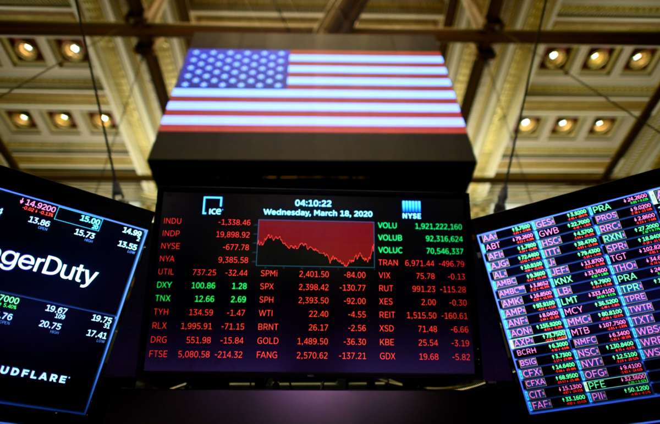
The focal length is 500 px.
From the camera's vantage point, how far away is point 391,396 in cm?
261

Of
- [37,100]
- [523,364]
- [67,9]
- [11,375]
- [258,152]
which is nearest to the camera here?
[11,375]

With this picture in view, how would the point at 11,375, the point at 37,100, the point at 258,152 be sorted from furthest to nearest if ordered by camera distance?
the point at 37,100 → the point at 258,152 → the point at 11,375

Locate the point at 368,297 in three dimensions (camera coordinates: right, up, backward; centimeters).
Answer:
(21, -47, -270)

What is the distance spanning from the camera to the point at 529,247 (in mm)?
2840

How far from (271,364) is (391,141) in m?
1.63

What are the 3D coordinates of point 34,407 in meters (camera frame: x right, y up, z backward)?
(-1.34, -0.89, -2.25)

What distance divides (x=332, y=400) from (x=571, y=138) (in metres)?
9.77

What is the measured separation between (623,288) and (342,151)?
69.6 inches

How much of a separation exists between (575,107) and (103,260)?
371 inches

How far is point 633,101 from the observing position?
9.27 m

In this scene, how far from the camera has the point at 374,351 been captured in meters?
2.59

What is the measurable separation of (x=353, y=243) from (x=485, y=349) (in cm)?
103

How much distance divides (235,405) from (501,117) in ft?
27.1

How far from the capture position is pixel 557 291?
2717 millimetres

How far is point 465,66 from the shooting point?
8.64 metres

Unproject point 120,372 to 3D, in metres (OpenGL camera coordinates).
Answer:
(-1.17, -0.90, -2.78)

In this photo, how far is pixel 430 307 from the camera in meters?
2.70

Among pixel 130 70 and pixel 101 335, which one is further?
pixel 130 70

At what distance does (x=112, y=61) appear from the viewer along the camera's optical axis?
8.26 meters

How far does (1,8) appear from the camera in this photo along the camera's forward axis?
7.67m

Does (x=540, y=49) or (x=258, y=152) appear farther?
(x=540, y=49)
